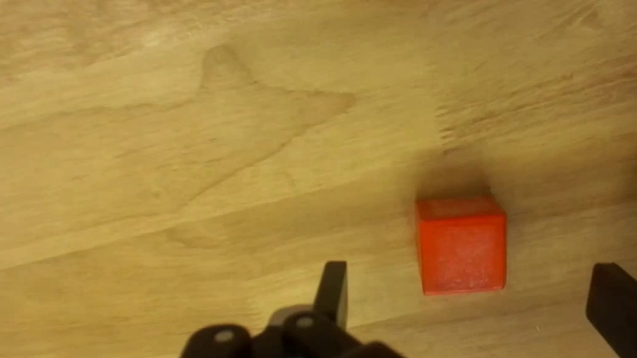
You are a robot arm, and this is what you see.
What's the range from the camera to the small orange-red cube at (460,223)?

18.6 cm.

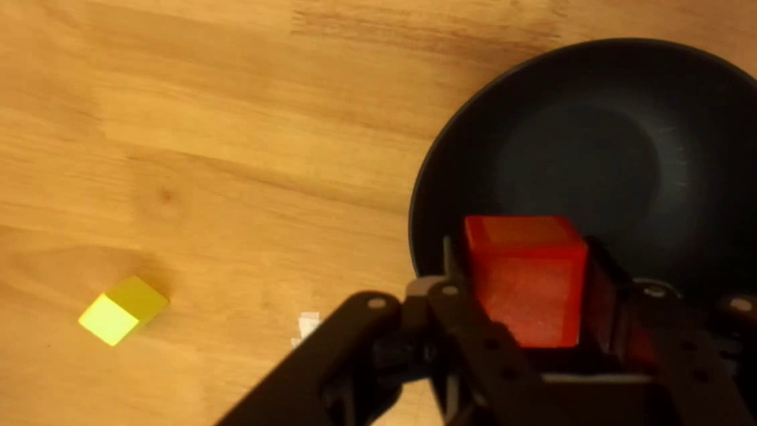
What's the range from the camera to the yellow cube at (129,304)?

32.3 cm.

